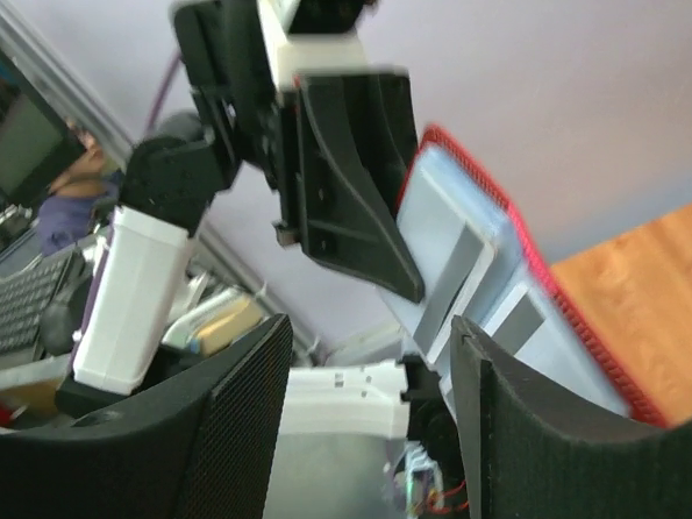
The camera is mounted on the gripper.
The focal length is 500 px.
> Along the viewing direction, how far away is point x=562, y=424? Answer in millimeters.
69 mm
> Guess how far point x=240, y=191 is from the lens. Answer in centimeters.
73.5 cm
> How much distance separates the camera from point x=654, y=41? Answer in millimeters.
576 mm
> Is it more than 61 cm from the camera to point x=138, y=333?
no
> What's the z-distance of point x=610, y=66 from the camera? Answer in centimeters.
59.8 cm
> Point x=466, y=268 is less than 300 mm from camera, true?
yes
